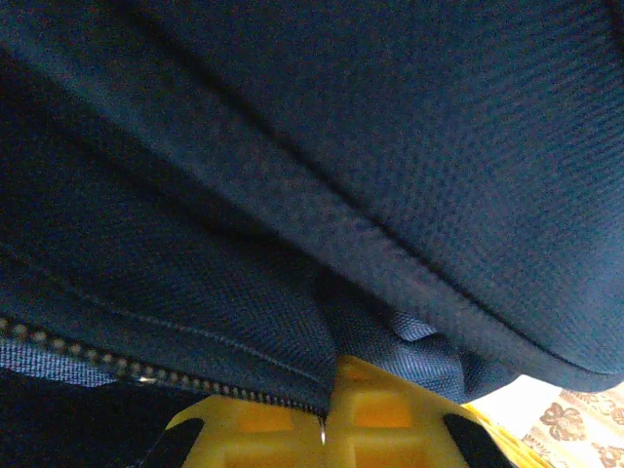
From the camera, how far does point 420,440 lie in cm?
5.8

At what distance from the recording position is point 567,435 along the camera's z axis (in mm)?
639

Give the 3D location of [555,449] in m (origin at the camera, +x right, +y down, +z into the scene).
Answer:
(0.402, 0.361, 0.629)

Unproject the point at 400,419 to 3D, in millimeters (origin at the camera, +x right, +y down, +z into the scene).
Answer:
(16, 34, 70)

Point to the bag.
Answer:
[390,146]

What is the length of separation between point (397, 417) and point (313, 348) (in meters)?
0.020

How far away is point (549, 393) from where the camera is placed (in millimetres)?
600

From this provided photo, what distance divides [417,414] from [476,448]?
1.1cm

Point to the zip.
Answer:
[97,358]

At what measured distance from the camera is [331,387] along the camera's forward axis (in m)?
0.074

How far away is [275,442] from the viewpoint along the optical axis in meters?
0.059

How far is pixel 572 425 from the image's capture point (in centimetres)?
64.7

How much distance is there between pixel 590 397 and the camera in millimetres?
668

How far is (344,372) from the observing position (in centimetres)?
8.1

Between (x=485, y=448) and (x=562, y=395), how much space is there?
804 millimetres
